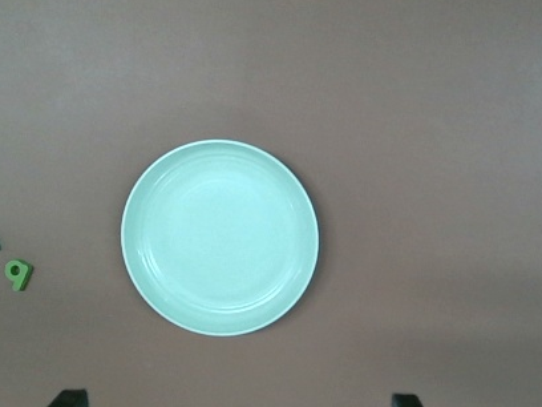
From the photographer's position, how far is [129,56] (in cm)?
52.8

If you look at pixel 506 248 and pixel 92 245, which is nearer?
pixel 506 248

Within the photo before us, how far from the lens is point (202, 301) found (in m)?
0.542

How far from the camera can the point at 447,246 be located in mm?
520

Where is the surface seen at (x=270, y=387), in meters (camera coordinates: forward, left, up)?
(0.553, 0.001, -0.200)

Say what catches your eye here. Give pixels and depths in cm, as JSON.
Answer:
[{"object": "green plate", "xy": [219, 237], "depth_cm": 53.4}]

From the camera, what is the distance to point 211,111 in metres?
0.527

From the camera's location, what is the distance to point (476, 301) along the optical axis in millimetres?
524

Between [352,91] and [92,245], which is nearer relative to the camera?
[352,91]

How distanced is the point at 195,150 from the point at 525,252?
1.139 ft

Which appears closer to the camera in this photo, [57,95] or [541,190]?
[541,190]

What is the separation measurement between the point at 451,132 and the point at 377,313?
198mm

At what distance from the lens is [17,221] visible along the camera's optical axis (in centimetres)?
55.8

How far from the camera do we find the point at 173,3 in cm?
51.9

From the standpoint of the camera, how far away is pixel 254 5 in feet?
1.681

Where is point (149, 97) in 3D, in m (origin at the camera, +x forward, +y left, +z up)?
(0.531, 0.124, 0.108)

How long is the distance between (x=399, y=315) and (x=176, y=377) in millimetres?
251
